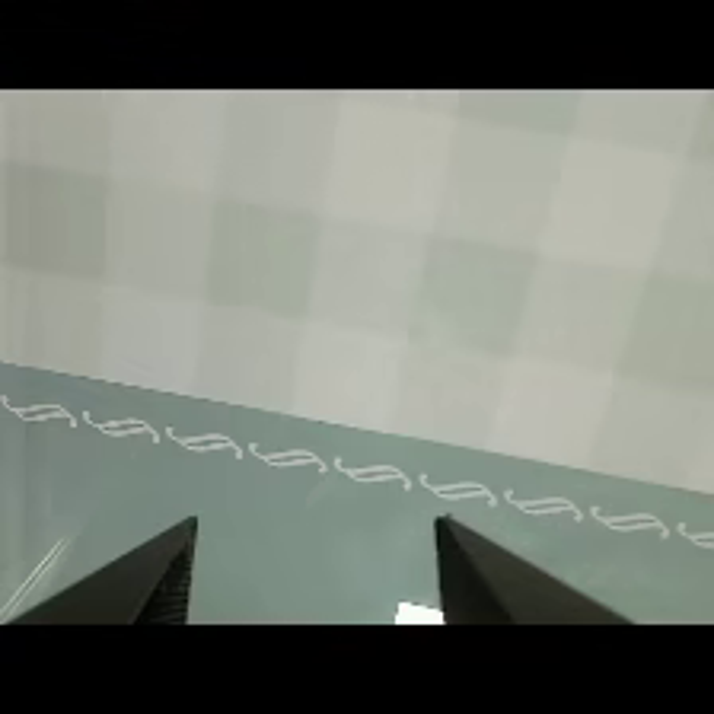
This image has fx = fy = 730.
Q1. For the point at (505, 559) and the point at (148, 285), whose distance to the camera is larger?
A1. the point at (148, 285)

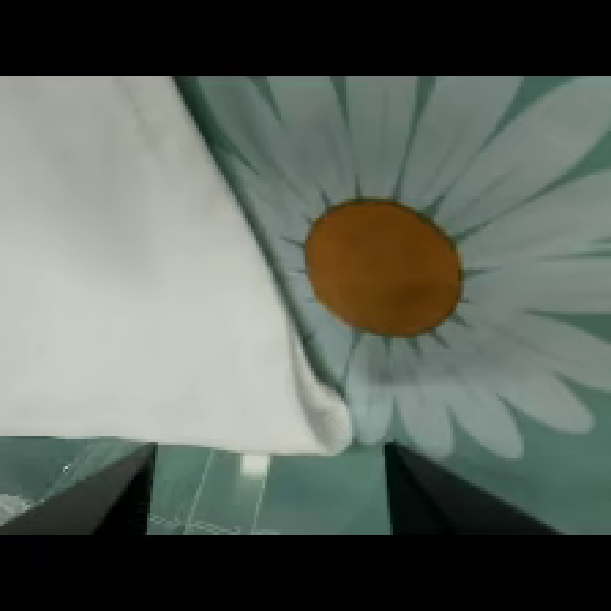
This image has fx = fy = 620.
Q2. For the point at (118, 249) and the point at (489, 154), whose distance to the camera is larger?
A2. the point at (118, 249)

